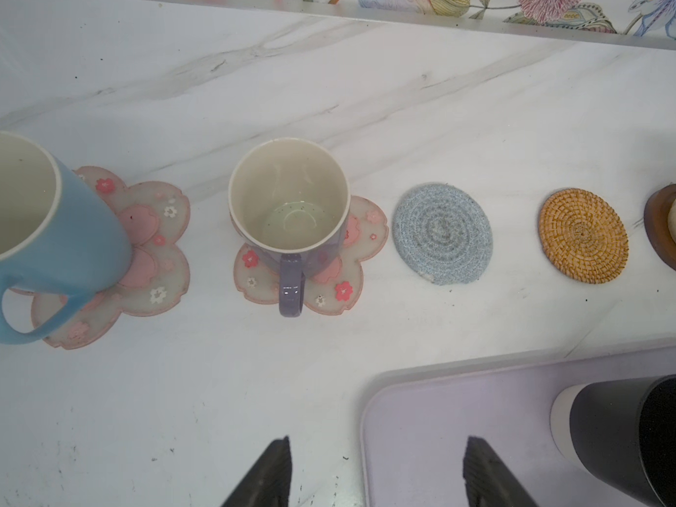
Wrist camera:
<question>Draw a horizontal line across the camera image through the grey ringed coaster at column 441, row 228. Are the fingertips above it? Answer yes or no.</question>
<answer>No.</answer>
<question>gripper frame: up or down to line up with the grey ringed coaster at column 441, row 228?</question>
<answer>It's down.</answer>
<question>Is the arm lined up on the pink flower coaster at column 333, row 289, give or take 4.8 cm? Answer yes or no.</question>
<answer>No</answer>
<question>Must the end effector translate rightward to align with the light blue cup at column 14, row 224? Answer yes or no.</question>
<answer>No</answer>
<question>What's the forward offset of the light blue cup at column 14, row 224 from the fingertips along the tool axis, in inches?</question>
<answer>Estimated 7 in.</answer>
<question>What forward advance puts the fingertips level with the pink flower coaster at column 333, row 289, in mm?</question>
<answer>211 mm or so.</answer>
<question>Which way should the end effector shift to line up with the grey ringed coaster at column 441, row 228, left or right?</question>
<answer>Right for the grey ringed coaster at column 441, row 228.</answer>
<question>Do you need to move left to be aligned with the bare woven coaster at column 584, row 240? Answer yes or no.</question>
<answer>No</answer>
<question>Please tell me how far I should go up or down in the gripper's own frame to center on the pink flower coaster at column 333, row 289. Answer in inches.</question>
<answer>It's 3 in down.</answer>
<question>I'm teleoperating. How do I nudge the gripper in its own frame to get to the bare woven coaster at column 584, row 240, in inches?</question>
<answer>Go 9 in right, 2 in down and 11 in forward.</answer>
